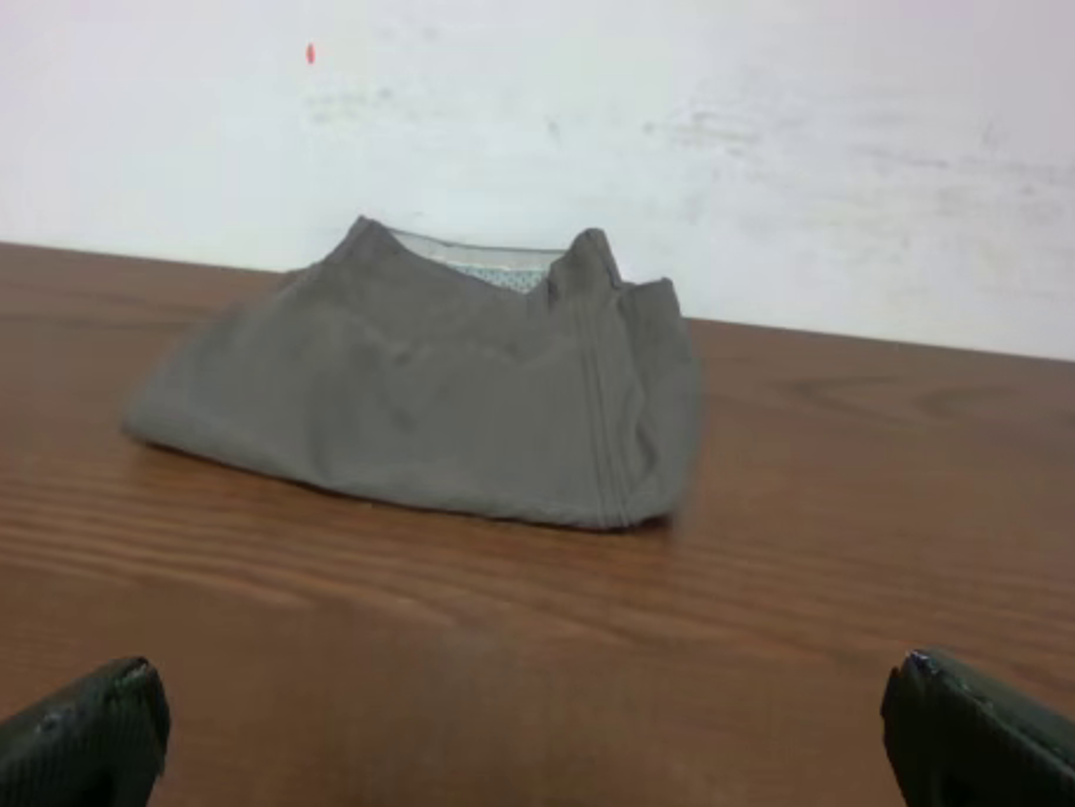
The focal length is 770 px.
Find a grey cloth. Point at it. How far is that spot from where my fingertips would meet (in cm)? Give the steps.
Where the fingertips would meet: pixel (519, 695), depth ~ 9.5 cm
Grey cloth: pixel (398, 384), depth ~ 44.2 cm
Ahead = object depth - fingertip depth = 44.2 - 9.5 = 34.7 cm
Right of the fingertips ~ -7.3 cm
Down from the fingertips ~ -5.7 cm
Straight-line distance = sqrt(ahead**2 + right**2 + down**2) = sqrt(34.7**2 + (-7.3)**2 + (-5.7)**2) = 35.9 cm
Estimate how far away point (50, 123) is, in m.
0.548
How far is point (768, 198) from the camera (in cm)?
54.7
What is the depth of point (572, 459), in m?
0.385
